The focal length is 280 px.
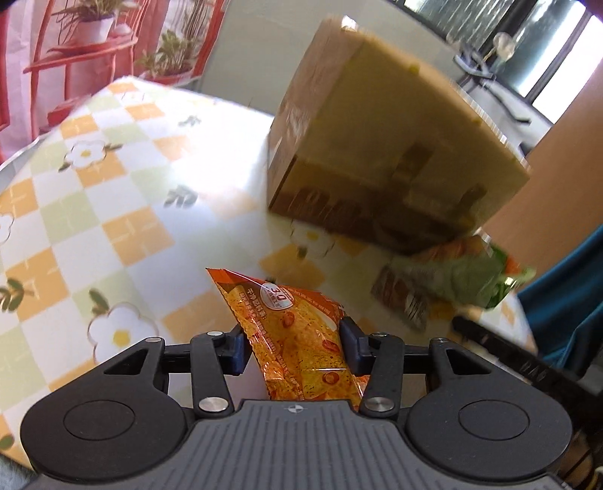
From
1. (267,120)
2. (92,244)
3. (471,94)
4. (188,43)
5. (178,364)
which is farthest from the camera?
(471,94)

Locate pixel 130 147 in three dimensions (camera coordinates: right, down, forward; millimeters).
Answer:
(-182, -115, 256)

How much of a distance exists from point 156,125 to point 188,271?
0.21 meters

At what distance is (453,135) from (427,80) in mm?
60

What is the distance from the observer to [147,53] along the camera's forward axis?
679 millimetres

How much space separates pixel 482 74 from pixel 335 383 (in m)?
1.17

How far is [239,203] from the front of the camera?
0.28 meters

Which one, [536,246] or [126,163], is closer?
[126,163]

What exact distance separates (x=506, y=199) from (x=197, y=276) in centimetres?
33.8

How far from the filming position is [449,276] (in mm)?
267

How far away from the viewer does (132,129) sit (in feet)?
0.90

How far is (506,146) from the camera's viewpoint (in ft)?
0.68

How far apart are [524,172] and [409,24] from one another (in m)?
1.50

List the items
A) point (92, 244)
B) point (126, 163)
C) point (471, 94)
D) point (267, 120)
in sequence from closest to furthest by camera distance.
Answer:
1. point (92, 244)
2. point (126, 163)
3. point (267, 120)
4. point (471, 94)

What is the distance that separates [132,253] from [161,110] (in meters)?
0.24

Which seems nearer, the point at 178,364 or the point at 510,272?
the point at 178,364

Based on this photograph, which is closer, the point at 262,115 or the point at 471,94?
the point at 262,115

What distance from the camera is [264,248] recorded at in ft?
0.84

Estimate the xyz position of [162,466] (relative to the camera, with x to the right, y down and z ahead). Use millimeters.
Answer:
(-24, 39, 36)

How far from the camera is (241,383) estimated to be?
0.564 feet

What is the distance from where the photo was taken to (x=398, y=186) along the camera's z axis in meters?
0.25

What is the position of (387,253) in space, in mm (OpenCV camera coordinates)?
(111, 1, 329)

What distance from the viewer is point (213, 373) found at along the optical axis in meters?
0.07
